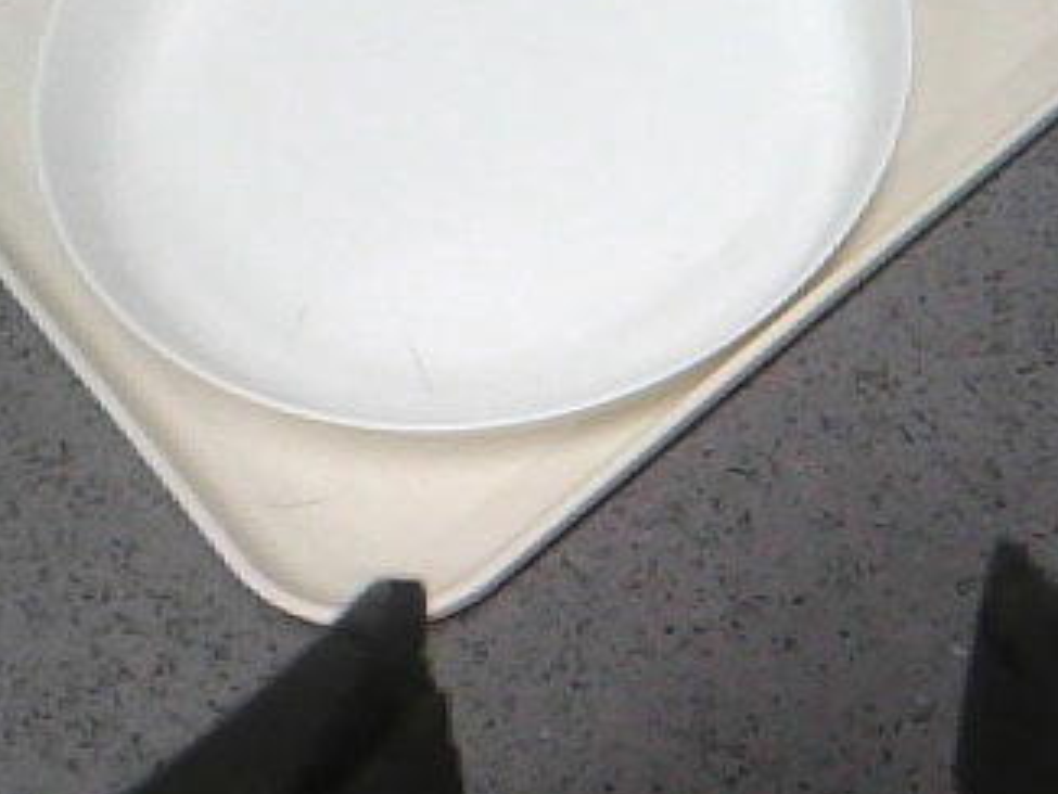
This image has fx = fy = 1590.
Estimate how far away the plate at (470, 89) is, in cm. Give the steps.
Real span ≈ 18.3 cm
Edges: (37, 79), (906, 79)
Span in the image = 906 − 37 = 869 px
Distance from the camera = focal length × real span ÷ span in the image = 1590 × 18.3 ÷ 869 = 33.5 cm
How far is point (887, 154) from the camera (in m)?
0.322
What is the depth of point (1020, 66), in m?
0.350
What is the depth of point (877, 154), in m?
0.323
